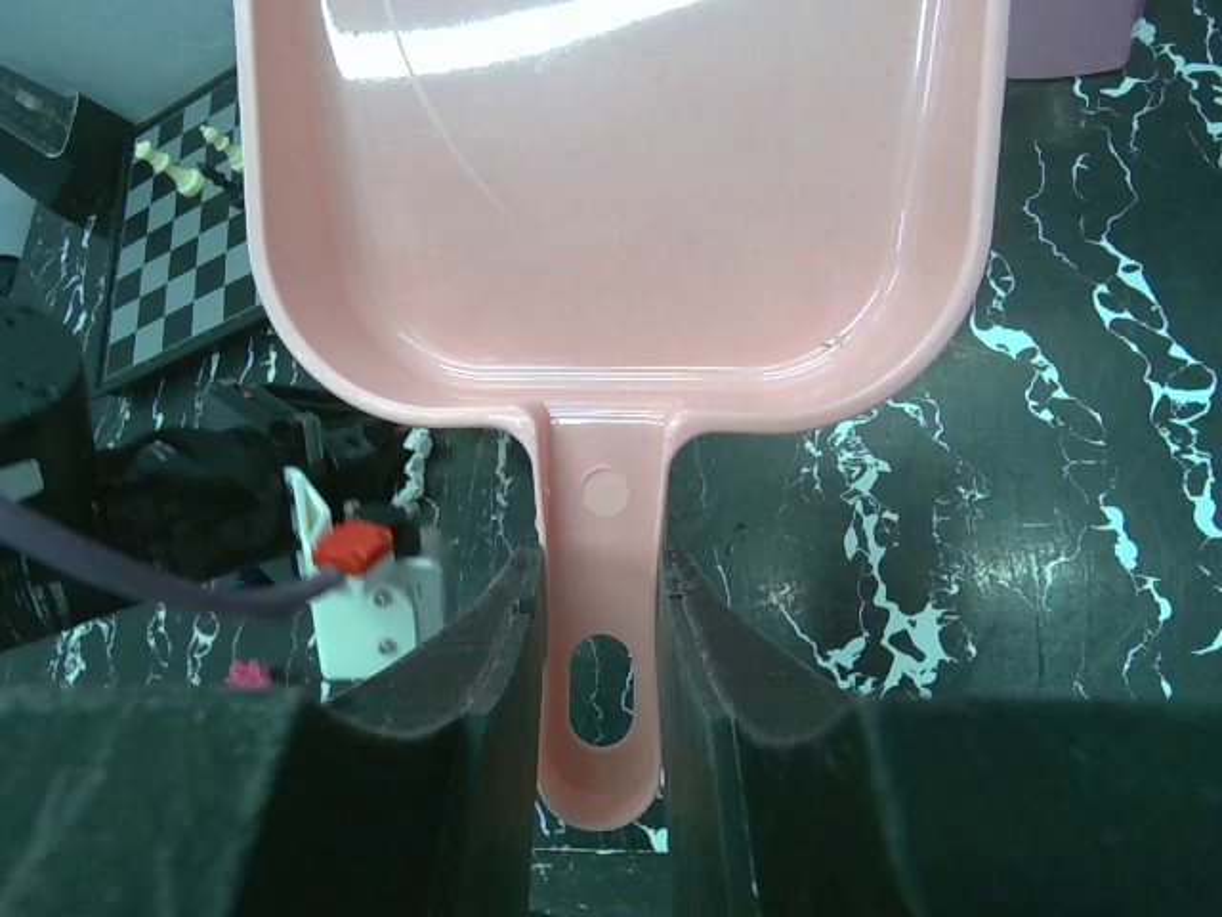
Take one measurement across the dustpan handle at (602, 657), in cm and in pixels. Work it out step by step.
Physical size ≈ 8.0 cm
Opposite edges: (602, 413), (602, 828)
Size in pixels = 828 - 413 = 415 px
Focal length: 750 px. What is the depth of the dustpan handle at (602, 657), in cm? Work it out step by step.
Distance from the camera = focal length * physical size / size in pixels = 750 * 8.0 / 415 = 14.5 cm
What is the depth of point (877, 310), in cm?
15.2
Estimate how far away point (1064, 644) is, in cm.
32.3
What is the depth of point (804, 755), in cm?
4.3
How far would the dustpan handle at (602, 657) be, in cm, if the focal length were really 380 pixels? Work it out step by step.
Distance from the camera = focal length * physical size / size in pixels = 380 * 8.0 / 415 = 7.3 cm
